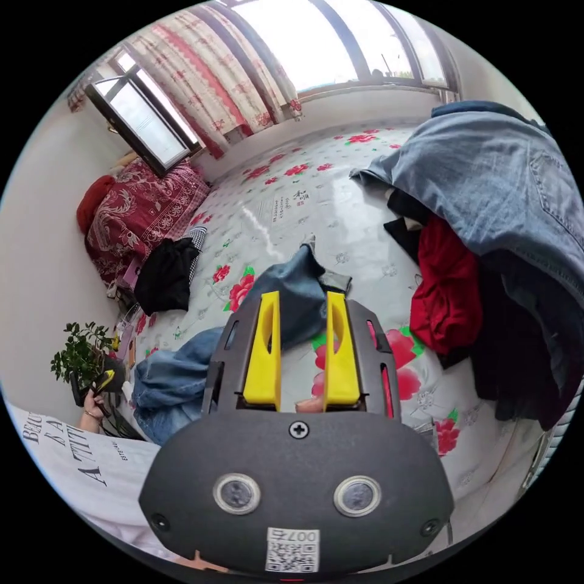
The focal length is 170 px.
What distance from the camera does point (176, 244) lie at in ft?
1.929

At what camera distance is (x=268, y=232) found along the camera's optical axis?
1.854 feet

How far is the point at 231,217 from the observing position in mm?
752

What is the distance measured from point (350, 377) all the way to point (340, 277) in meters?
0.326

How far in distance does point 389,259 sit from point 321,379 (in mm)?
293

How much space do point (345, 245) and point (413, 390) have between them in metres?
0.353

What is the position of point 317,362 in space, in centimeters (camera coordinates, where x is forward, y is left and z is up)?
(31.1, -4.6, -11.9)

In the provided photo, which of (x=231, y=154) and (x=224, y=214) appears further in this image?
(x=231, y=154)

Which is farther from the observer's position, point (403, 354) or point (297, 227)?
point (297, 227)

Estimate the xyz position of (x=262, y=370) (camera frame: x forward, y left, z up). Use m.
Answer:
(0.070, 0.013, -0.030)

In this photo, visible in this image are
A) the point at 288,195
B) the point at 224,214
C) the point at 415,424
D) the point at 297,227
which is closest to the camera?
the point at 415,424

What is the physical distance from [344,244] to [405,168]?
232mm

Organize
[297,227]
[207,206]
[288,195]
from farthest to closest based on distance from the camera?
1. [207,206]
2. [288,195]
3. [297,227]

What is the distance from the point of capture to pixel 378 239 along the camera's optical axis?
0.381 m

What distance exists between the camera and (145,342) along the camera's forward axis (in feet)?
1.959

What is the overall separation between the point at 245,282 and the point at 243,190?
73.6 centimetres

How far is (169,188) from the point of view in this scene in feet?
2.886

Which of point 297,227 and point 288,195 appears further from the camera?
point 288,195

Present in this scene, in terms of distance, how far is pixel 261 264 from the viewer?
1.637ft

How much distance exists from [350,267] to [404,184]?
215mm

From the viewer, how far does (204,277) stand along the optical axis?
1.976 feet

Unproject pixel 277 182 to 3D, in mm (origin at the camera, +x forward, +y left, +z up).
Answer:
(752, 77, 586)

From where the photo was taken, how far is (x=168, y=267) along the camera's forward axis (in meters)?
0.542
